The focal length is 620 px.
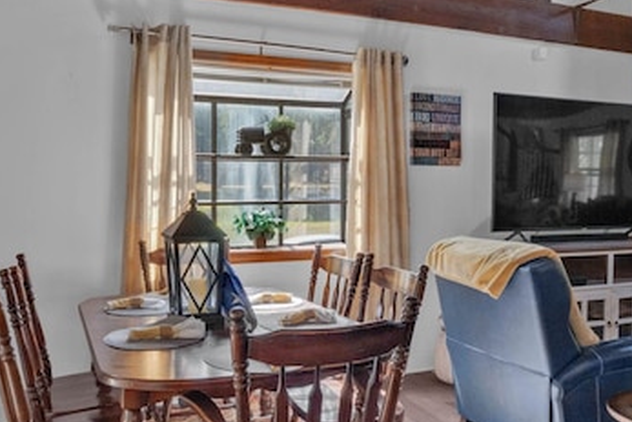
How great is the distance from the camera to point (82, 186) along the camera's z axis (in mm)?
3480

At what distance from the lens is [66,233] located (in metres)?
3.45

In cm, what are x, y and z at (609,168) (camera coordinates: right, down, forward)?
(228, -34, 489)

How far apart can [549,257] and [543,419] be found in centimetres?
71

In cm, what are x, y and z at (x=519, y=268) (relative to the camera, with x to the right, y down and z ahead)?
(83, 23, 256)

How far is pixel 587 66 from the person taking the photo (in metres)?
5.04

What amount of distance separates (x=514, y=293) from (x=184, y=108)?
207 cm

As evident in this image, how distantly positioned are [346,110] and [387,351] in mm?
2977

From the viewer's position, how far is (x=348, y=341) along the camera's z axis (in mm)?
1549

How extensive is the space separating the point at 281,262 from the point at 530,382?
5.81ft

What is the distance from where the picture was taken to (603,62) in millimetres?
5126

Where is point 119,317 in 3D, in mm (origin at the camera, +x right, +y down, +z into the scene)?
(-833, 447, 2627)

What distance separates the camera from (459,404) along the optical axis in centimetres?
334

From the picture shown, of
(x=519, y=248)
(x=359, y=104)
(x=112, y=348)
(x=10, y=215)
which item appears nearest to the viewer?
(x=112, y=348)

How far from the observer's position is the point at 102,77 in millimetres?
3490

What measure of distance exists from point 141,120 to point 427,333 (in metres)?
2.42

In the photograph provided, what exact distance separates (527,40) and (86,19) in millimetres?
3198

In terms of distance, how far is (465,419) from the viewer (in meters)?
3.33

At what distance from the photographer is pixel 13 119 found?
3304mm

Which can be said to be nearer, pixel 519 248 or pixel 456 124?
pixel 519 248

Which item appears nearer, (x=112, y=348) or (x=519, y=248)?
(x=112, y=348)

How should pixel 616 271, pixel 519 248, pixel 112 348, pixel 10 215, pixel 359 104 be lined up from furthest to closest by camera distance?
pixel 616 271 > pixel 359 104 > pixel 10 215 > pixel 519 248 > pixel 112 348

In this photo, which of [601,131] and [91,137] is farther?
[601,131]
